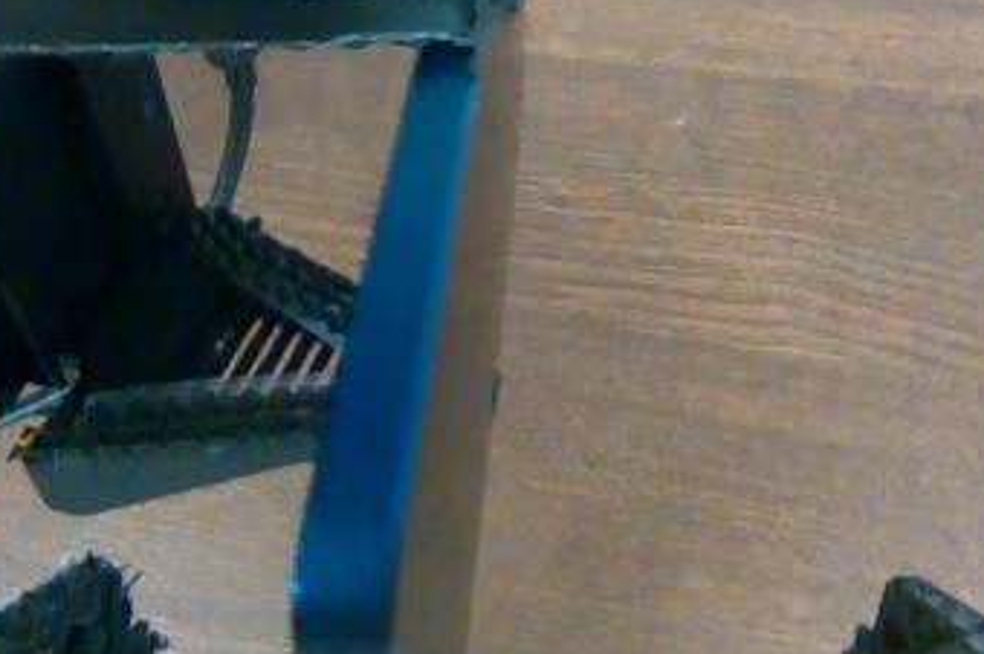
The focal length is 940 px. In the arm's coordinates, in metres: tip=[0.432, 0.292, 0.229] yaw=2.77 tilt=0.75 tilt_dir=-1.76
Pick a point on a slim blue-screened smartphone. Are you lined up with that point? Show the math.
Slim blue-screened smartphone: pixel (435, 334)
Spot straight below the gripper: (505, 617)
Error right in the image ≈ -0.003 m
Error up in the image ≈ 0.025 m
Image right, in the arm's axes = (cos(yaw), sin(yaw)) = (cos(2.77), sin(2.77)) = (-0.932, 0.363)
Image up, in the arm's axes = (-sin(yaw), cos(yaw)) = (-0.363, -0.932)
Move = error right × image right + error up × image up = -0.003 × (-0.932, 0.363) + 0.025 × (-0.363, -0.932) = (-0.006, -0.024) m
Target = tip + move = (0.432, 0.292) + (-0.006, -0.024) = (0.426, 0.268) m
Distance to move = √((-0.006)² + (-0.024)²) = 0.025 m
Lined up (within 0.02 m)? 0.025 ≥ 0.02, so no
